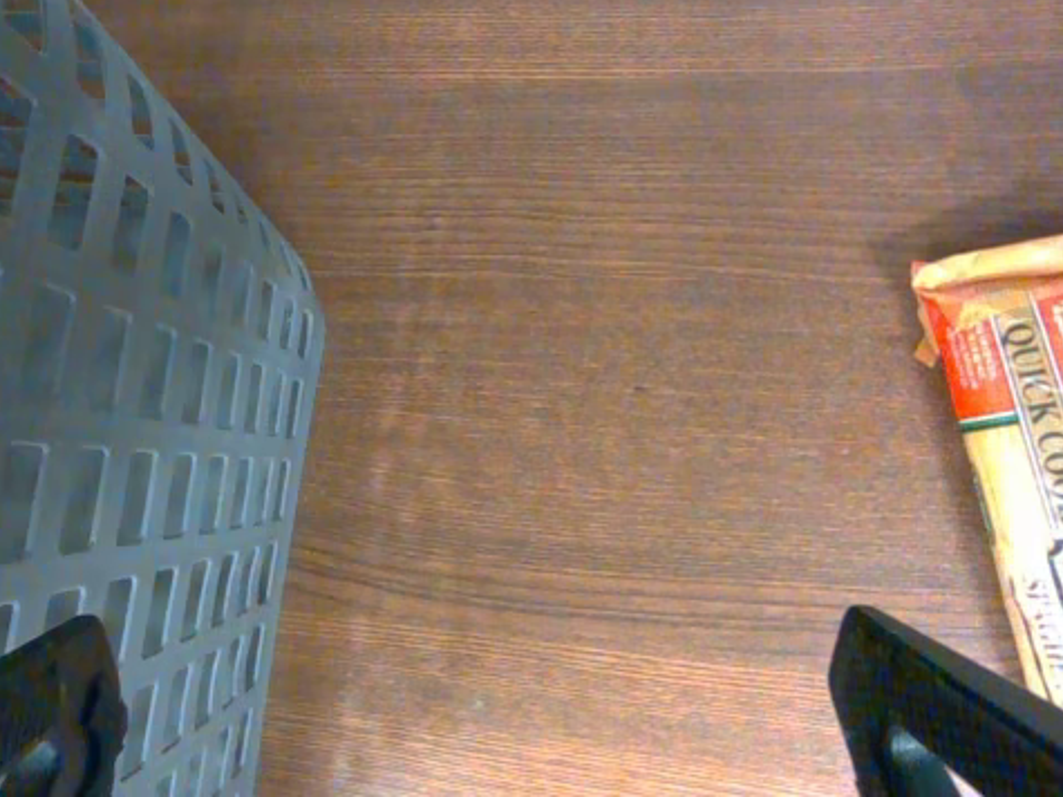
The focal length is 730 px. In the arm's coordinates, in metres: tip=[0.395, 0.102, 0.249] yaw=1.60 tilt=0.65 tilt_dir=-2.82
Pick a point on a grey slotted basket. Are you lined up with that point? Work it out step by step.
Grey slotted basket: pixel (41, 457)
Going straight down, the gripper lands at: (593, 553)
Error right in the picture ≈ -0.113 m
Error up in the picture ≈ 0.029 m
Picture right, in the arm's axes = (cos(yaw), sin(yaw)) = (cos(1.60), sin(1.60)) = (-0.029, 1.000)
Picture up, in the arm's axes = (-sin(yaw), cos(yaw)) = (-1.000, -0.029)
Move = error right × picture right + error up × picture up = -0.113 × (-0.029, 1.000) + 0.029 × (-1.000, -0.029) = (-0.026, -0.114) m
New position = tip + move = (0.395, 0.102) + (-0.026, -0.114) = (0.369, -0.012) m
Distance to move = √((-0.026)² + (-0.114)²) = 0.117 m
Lined up (within 0.02 m)? 0.117 ≥ 0.02, so no
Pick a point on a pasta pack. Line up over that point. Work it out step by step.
Pasta pack: pixel (1050, 314)
Going straight down, the gripper lands at: (593, 553)
Error right in the picture ≈ 0.188 m
Error up in the picture ≈ 0.100 m
Picture right, in the arm's axes = (cos(yaw), sin(yaw)) = (cos(1.60), sin(1.60)) = (-0.029, 1.000)
Picture up, in the arm's axes = (-sin(yaw), cos(yaw)) = (-1.000, -0.029)
Move = error right × picture right + error up × picture up = 0.188 × (-0.029, 1.000) + 0.100 × (-1.000, -0.029) = (-0.105, 0.185) m
New position = tip + move = (0.395, 0.102) + (-0.105, 0.185) = (0.290, 0.287) m
Distance to move = √((-0.105)² + 0.185²) = 0.213 m
Lined up before the move (within 0.02 m)? 0.213 ≥ 0.02, so no
